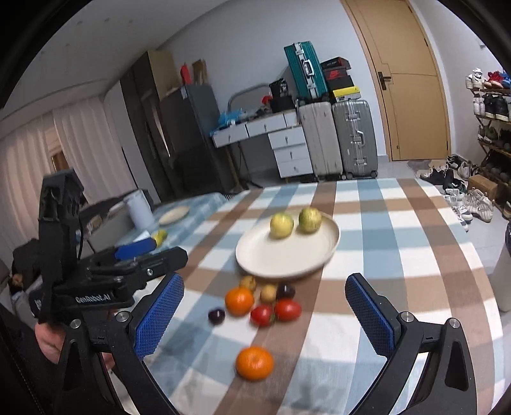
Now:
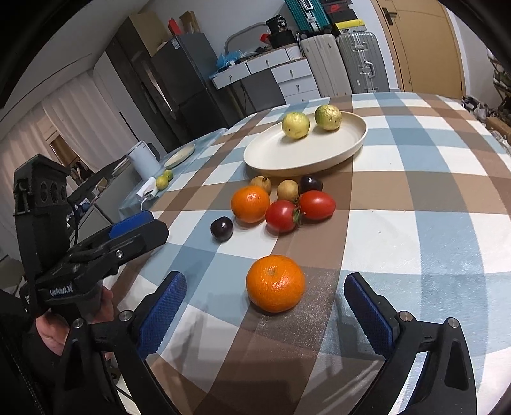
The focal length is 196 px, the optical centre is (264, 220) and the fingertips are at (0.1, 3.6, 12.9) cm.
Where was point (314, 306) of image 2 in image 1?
[279, 378]
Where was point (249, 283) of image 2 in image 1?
[237, 362]
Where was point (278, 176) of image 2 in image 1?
[262, 277]
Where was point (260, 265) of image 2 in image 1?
[244, 352]
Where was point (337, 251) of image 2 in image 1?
[298, 344]
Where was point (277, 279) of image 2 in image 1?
[256, 361]
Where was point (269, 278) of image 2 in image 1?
[251, 360]
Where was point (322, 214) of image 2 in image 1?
[291, 317]
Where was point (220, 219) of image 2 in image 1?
[215, 310]
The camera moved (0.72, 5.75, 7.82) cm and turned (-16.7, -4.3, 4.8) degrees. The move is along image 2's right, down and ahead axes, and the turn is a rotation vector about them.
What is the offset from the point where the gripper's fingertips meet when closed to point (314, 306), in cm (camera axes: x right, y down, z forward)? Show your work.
Match in image 1: (279, 378)
Lens distortion: too large to triangulate
Depth by eye ≈ 13.3 cm
Right of the camera ≈ 3.8 cm
Down from the camera ≈ 6.4 cm
Offset = (right, down, depth) − fingertips = (3.8, 6.4, 13.3) − (0.1, 3.6, 12.9) = (3.7, 2.8, 0.4) cm
Between the fingers? no
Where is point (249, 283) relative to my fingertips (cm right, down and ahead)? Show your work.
Match in image 1: (237, 362)
Lens distortion: too large to triangulate
Depth by eye ≈ 13.5 cm
Right of the camera ≈ -1.0 cm
Down from the camera ≈ 4.5 cm
Offset = (right, down, depth) − fingertips = (-1.0, 4.5, 13.5) − (0.1, 3.6, 12.9) = (-1.1, 0.9, 0.6) cm
Between the fingers? yes
